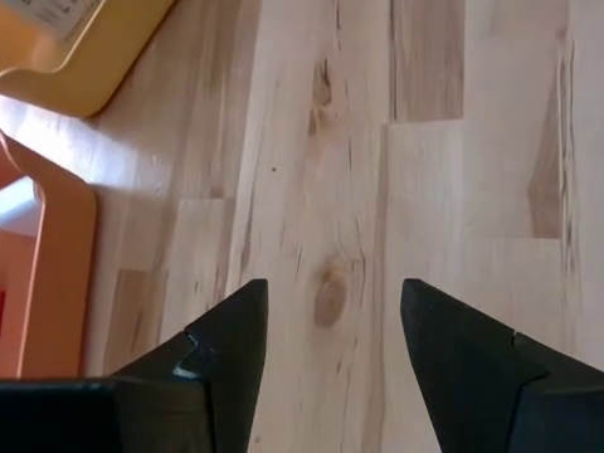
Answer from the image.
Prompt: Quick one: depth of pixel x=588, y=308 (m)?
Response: 0.176

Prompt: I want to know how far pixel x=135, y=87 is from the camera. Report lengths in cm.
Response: 30.9

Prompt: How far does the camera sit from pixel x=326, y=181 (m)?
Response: 0.234

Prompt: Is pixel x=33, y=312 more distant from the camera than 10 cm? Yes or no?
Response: yes

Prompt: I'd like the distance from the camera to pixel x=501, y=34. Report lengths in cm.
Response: 21.5

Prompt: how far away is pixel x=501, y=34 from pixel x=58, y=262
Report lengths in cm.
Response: 29.0

